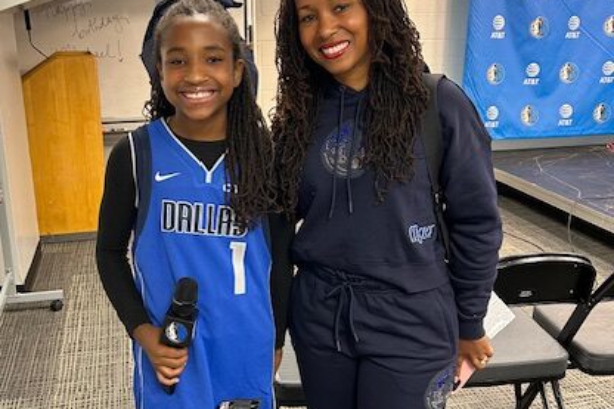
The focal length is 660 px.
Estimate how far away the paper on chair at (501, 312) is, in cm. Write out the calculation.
Endpoints: (485, 335), (512, 310)
True span ~ 9.5 cm
Span in pixels = sqrt((512 - 485)**2 + (335 - 310)**2) = 37 px
Depth = focal length * true span / span in pixels = 660 * 9.5 / 37 = 169.5 cm
